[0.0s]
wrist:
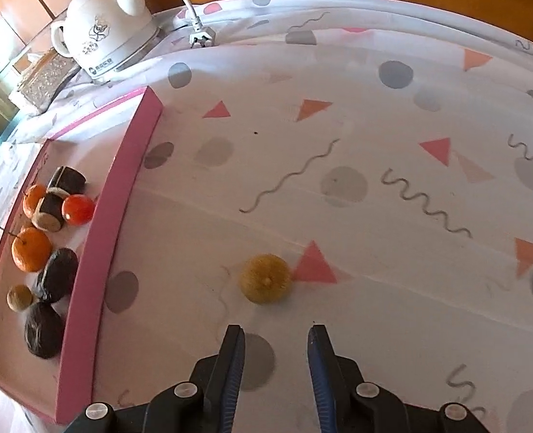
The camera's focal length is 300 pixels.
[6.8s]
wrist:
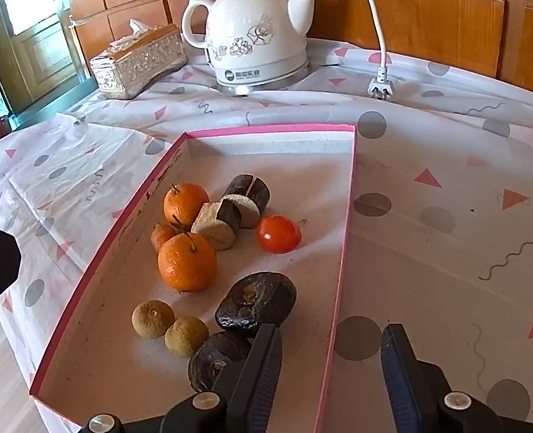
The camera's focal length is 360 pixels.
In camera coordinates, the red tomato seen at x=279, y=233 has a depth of 246 mm.
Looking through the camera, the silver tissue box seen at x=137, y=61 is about 608 mm away.
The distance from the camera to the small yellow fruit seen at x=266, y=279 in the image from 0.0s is 147 mm.
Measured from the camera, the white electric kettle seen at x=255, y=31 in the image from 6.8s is 441 mm away.
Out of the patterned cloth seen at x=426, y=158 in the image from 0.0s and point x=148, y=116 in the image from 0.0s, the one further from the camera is point x=148, y=116 in the image from 0.0s.
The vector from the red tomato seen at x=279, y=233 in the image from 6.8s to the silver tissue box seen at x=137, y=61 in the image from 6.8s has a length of 548 mm.
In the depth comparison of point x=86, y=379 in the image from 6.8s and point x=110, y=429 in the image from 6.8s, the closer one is point x=110, y=429 in the image from 6.8s.
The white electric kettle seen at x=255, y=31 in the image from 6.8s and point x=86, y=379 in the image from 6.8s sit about 446 mm from each other.
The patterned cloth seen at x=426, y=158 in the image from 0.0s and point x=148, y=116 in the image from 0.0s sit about 241 mm from each other.
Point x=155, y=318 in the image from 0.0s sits 169 mm from the camera.
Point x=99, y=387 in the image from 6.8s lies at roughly 206 mm from the camera.
